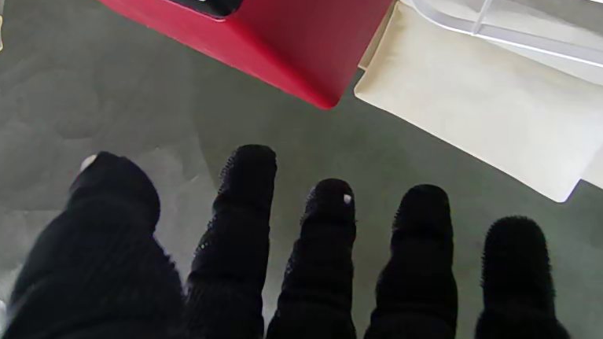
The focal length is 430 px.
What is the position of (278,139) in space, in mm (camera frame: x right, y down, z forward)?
(-34, -45, 646)

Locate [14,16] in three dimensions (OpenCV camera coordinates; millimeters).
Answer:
(-597, -317, 864)

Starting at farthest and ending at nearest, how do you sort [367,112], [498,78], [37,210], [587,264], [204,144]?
1. [37,210]
2. [204,144]
3. [367,112]
4. [498,78]
5. [587,264]

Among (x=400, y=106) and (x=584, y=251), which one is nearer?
(x=584, y=251)

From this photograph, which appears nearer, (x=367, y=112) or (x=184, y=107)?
(x=367, y=112)

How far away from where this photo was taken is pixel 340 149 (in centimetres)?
61.7

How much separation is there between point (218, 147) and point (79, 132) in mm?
287

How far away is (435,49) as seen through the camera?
0.586 m

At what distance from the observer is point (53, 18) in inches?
32.75

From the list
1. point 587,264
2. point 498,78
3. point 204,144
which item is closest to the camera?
point 587,264

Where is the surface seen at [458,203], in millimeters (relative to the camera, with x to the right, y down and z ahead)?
(201, 43, 556)

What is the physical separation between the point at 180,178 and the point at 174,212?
0.055 meters

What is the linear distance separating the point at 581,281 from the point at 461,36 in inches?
13.08

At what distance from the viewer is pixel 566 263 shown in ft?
1.666

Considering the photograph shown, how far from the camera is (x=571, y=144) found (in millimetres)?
514

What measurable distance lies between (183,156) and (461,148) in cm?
41.7

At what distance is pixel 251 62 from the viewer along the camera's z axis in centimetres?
33.0

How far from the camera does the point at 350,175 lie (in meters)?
0.608

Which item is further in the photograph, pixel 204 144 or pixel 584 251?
pixel 204 144

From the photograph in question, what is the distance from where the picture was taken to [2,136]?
2.714 feet

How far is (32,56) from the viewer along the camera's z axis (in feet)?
2.735

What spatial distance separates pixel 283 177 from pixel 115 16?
1.527 feet
